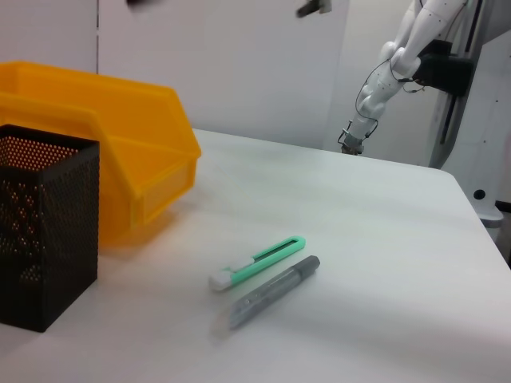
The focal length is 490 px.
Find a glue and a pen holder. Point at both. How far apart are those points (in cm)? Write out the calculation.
Glue: at (275, 290), depth ~ 36.8 cm
Pen holder: at (40, 227), depth ~ 28.3 cm
Gap in the image plane ~ 15.0 cm
Depth gap = 36.8 - 28.3 = 8.5 cm
Straight-line distance = sqrt(gap in the image plane**2 + depth gap**2) = sqrt(15.0**2 + 8.5**2) = 17.2 cm
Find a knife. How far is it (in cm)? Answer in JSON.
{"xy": [259, 262], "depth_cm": 40.2}
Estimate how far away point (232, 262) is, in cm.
42.1
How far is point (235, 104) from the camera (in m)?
0.828
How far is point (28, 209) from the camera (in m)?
0.279
